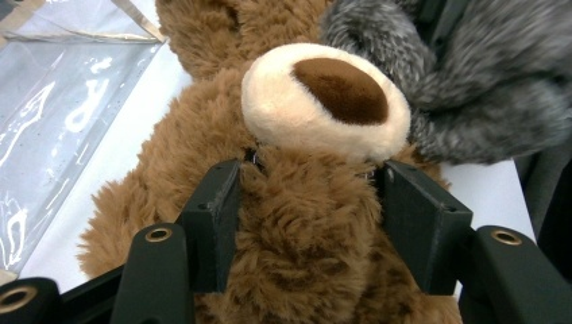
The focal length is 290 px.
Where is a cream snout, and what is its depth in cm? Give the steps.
Location: (324, 101)
Endpoints: (317, 149), (335, 49)
Apparent span = √((335 - 317)² + (149 - 49)²) = 102 px
Real span ≈ 3.0 cm
Distance from the camera = focal length · real span / apparent span = 290 · 3.0 / 102 = 8.5 cm
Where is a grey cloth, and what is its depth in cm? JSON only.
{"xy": [472, 87], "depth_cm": 9.7}
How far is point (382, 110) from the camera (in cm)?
8.3
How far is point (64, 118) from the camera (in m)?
0.262
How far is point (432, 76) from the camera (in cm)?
10.6
